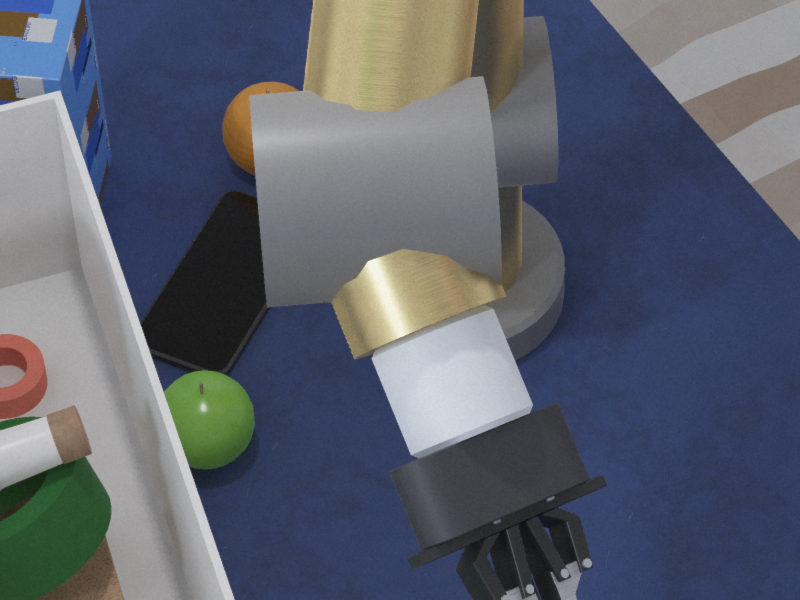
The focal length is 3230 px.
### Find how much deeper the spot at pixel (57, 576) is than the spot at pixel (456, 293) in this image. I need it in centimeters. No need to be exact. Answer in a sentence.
Relative to the spot at pixel (456, 293), the spot at pixel (57, 576) is further back by 36 cm.

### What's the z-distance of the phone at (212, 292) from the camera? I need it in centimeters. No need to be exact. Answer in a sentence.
The phone at (212, 292) lies at roughly 211 cm from the camera.

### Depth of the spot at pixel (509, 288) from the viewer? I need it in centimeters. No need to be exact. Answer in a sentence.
The spot at pixel (509, 288) appears at a camera distance of 207 cm.

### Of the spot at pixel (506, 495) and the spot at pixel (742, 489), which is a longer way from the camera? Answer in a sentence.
Ranking the spot at pixel (506, 495) and the spot at pixel (742, 489) by depth, the farther comes out as the spot at pixel (742, 489).

